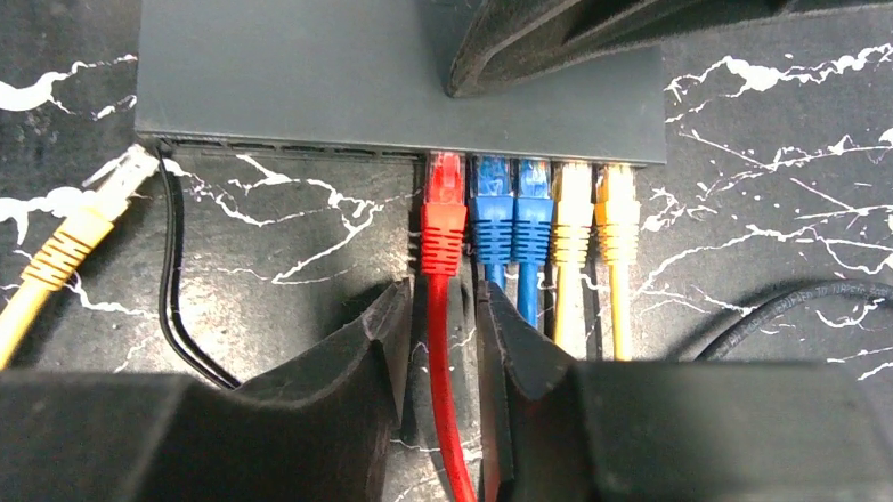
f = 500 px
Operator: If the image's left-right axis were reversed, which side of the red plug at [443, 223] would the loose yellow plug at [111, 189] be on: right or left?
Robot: right
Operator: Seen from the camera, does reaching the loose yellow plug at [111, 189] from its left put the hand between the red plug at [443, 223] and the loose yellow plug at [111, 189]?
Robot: no
